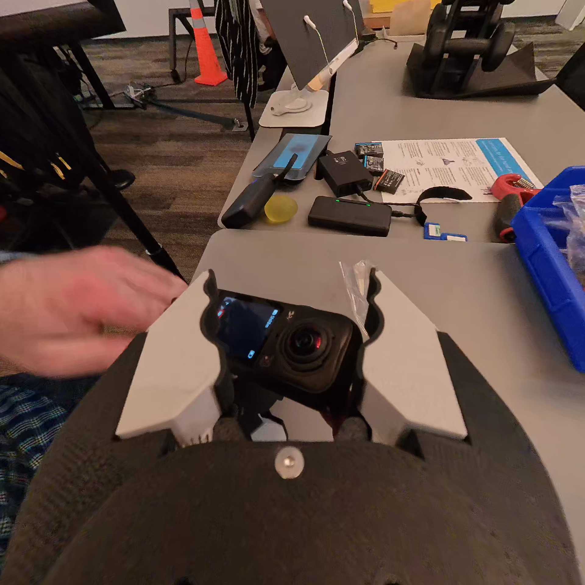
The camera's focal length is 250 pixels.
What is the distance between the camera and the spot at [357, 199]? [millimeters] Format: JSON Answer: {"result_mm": 450}
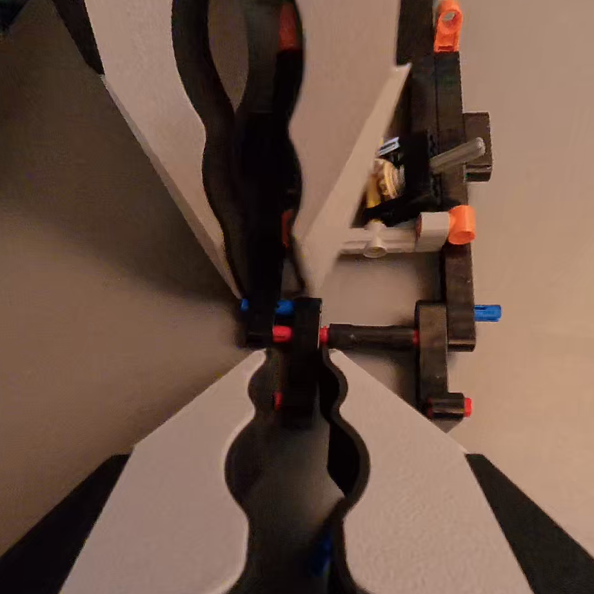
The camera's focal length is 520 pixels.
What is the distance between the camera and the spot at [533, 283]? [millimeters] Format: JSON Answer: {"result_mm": 168}
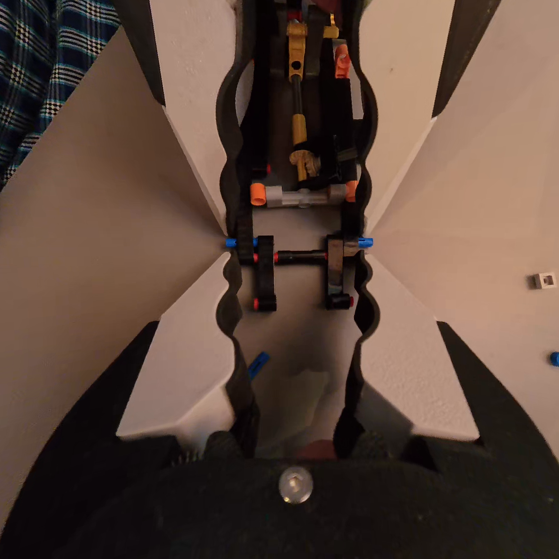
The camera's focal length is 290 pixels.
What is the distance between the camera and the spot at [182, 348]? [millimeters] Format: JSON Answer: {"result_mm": 82}
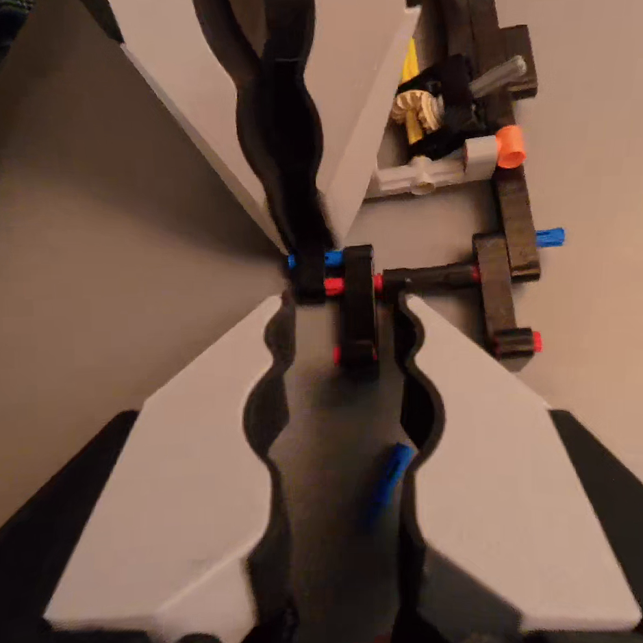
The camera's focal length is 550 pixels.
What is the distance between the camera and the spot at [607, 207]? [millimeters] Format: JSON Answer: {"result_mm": 158}
